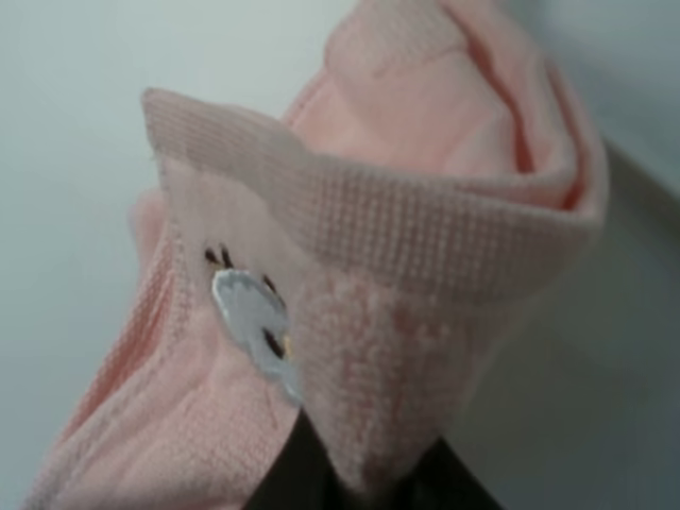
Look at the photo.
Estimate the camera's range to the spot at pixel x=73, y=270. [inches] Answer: 8.9 in.
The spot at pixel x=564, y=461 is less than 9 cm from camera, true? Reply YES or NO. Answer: NO.
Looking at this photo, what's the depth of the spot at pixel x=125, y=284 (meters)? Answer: 0.217 m.
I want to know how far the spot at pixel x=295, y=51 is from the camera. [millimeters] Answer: 190 mm.
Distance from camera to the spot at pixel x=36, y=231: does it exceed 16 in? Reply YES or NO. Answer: NO.
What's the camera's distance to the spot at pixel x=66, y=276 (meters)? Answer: 0.227 m.
